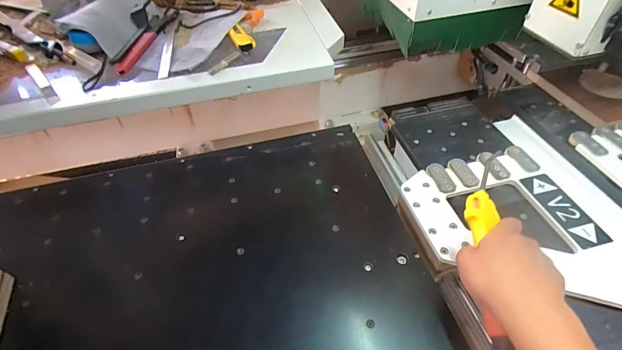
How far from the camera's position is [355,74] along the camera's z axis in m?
0.892

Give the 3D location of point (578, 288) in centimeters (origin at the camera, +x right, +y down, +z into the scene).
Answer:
(32.6, 13.8, 41.5)

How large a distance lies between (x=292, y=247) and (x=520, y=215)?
0.339m

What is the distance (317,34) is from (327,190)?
0.294 m

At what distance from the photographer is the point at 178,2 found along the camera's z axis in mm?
718

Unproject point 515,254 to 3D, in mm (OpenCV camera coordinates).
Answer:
(198, 77, 329)

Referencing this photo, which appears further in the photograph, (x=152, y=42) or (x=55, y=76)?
(x=152, y=42)

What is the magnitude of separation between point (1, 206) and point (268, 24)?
23.15 inches

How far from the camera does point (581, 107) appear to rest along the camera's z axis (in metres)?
0.636

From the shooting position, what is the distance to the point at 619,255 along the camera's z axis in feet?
1.424

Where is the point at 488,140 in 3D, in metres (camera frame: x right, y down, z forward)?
(0.315, -0.061, 0.603)

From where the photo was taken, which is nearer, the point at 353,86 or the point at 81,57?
the point at 81,57

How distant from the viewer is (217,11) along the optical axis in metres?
0.699

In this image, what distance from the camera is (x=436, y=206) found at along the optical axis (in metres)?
0.502

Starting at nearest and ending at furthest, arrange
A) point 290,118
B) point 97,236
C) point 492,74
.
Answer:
1. point 97,236
2. point 492,74
3. point 290,118

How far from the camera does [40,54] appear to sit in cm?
60.9

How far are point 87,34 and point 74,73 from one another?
0.229 feet

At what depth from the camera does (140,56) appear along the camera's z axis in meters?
0.592

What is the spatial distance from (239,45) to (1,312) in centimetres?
50.4

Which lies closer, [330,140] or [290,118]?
[330,140]

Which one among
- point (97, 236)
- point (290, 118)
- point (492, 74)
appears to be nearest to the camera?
point (97, 236)

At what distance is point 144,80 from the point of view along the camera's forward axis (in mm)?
546

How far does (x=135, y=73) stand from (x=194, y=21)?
18.0 cm
